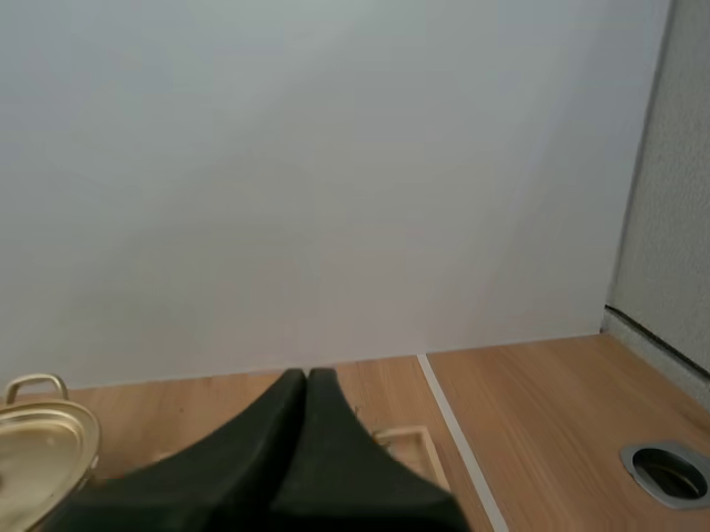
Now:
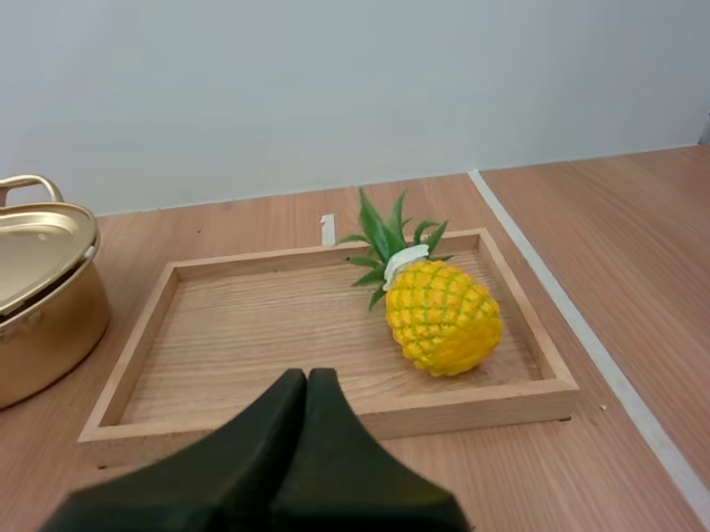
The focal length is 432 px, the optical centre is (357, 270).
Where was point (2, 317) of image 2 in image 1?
out of view
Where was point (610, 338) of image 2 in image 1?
out of view
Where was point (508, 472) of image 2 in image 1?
out of view
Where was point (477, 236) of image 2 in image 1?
[418, 434]
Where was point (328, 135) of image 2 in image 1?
[300, 326]
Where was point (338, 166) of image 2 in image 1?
[307, 350]
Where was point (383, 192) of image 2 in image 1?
[345, 374]
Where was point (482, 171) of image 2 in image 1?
[428, 353]
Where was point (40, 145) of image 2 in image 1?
[48, 330]
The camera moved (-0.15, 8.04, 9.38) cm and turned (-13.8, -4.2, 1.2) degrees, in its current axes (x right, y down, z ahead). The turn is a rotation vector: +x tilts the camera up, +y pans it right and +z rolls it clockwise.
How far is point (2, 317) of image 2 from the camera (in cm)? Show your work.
Match in image 1: out of view, so can't triangulate
Depth ≈ 23.5 cm
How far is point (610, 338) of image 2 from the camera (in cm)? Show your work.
Match in image 1: out of view, so can't triangulate
Depth ≈ 27.2 cm
